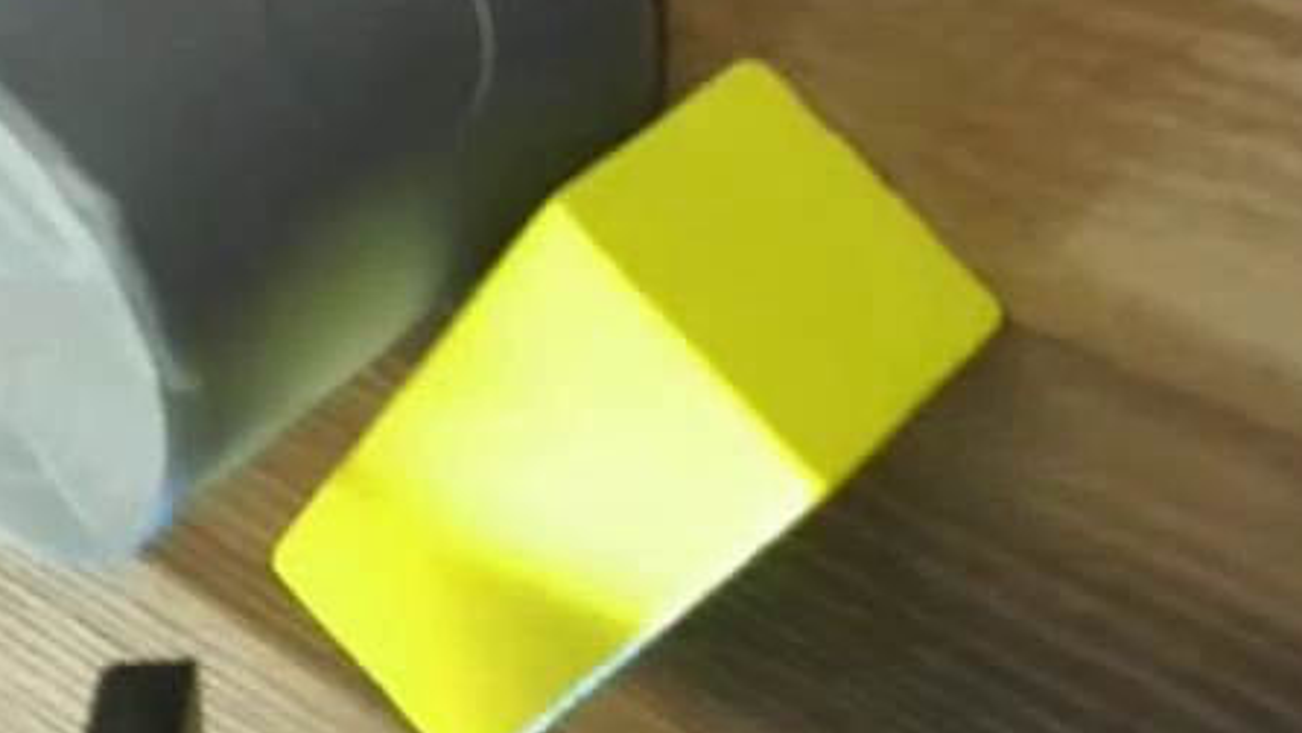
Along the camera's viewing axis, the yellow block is 6.3 inches out.
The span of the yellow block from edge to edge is 1.2 inches.
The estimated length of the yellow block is 2.4 inches.
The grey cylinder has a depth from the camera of 5.9 inches.
